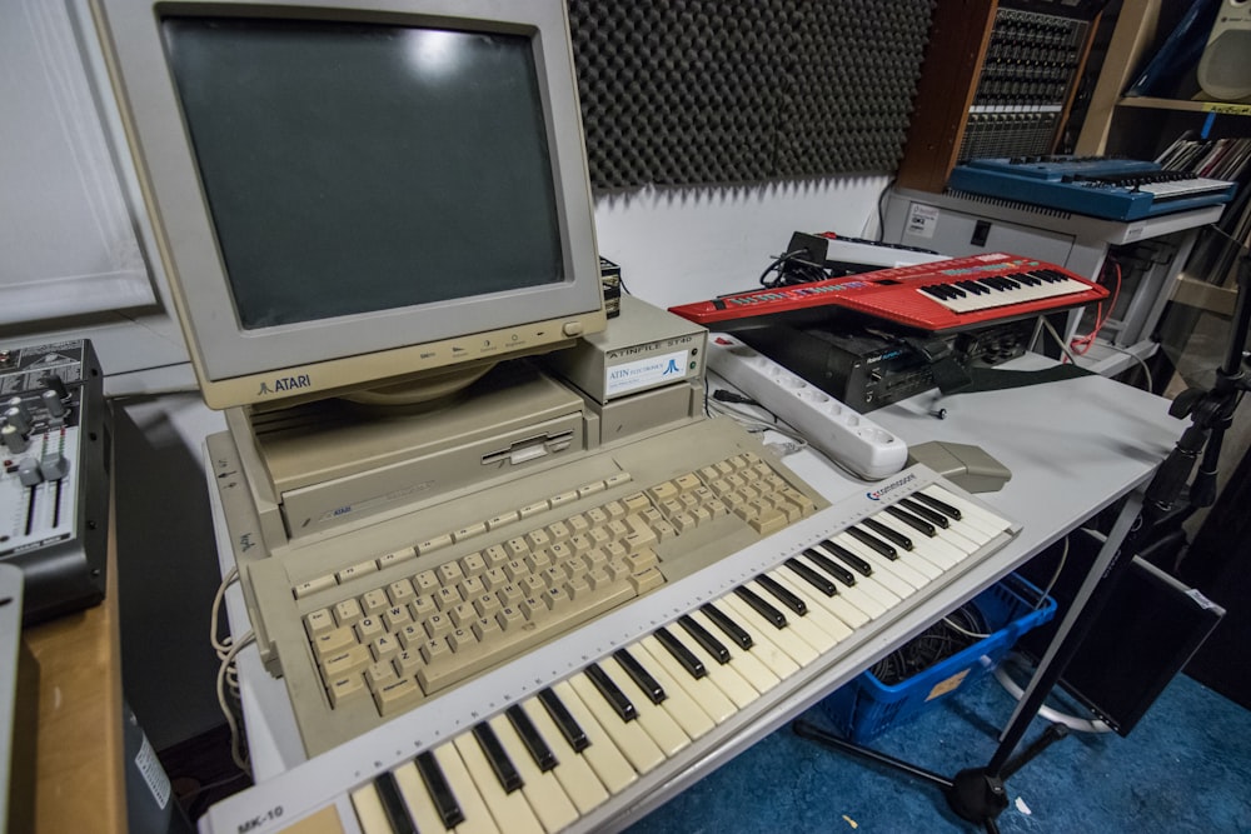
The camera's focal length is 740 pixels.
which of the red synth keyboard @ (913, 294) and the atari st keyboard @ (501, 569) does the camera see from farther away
red synth keyboard

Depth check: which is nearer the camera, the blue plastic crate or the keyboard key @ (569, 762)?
keyboard key

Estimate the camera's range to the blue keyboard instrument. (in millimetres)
1066

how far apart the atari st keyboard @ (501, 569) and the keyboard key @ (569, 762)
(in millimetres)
156

